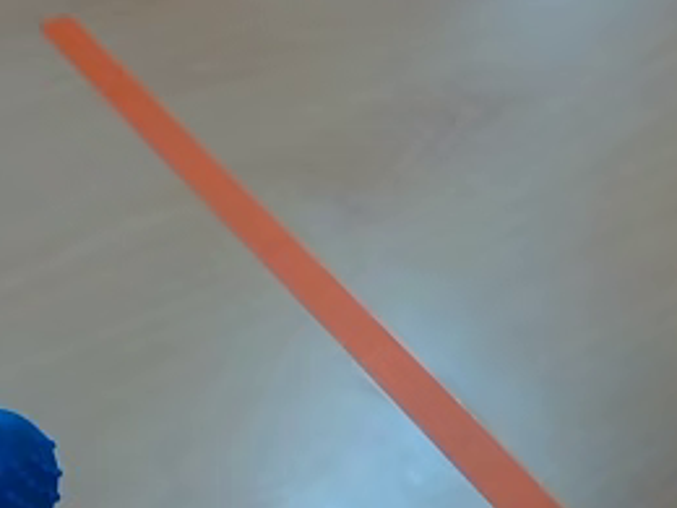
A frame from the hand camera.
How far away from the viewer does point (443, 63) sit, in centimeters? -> 54 cm.
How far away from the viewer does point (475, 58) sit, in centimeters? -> 55 cm.
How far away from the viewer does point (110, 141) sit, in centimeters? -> 49 cm.
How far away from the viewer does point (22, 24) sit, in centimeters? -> 56 cm.
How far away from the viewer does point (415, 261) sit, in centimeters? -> 43 cm.
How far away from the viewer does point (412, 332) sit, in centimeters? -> 41 cm.
